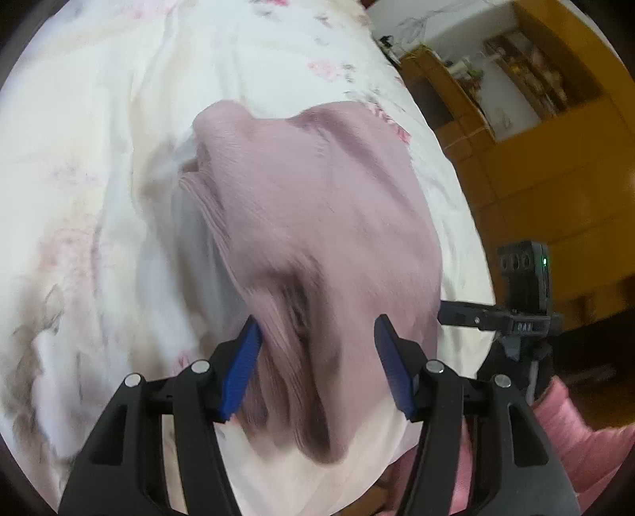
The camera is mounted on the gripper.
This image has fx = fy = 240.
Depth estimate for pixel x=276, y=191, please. Roughly 11.5 centimeters
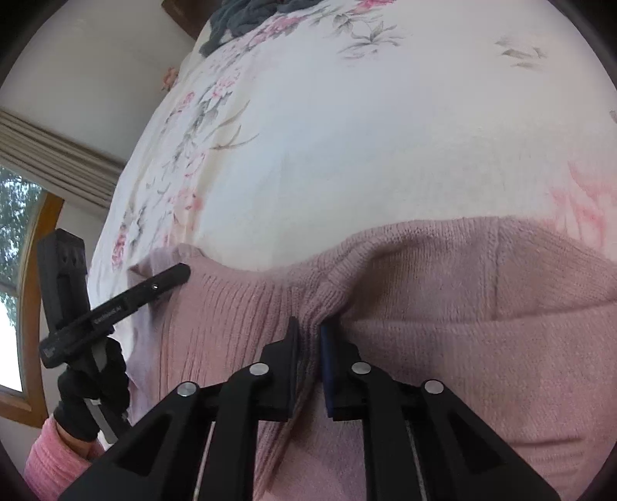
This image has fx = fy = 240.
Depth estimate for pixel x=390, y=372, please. Roughly 8.9 centimeters
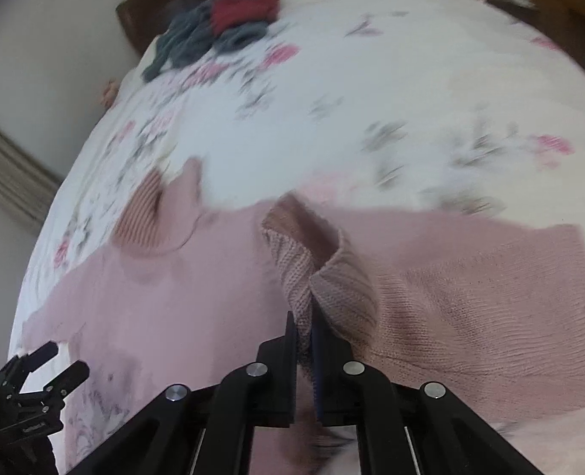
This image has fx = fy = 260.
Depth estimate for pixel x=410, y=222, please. Roughly 19.5 centimeters
